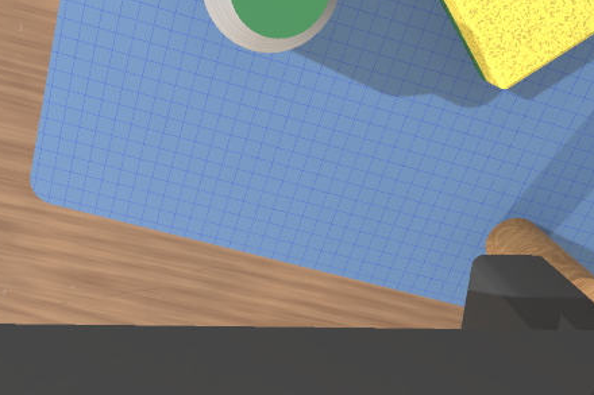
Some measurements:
1. Which side of the fingers is the spot at (577, 90) on, and how far over? Give it in centimetres.
right: 17.1 cm
2. What is the Euclidean distance from the gripper fingertips to the spot at (174, 138)? Give it in centimetres.
20.3 cm
3. Is the spot at (577, 90) higher or lower than the gripper's aim point in the wrist camera, and by what distance? Give it in centimetres.
up: 0.5 cm
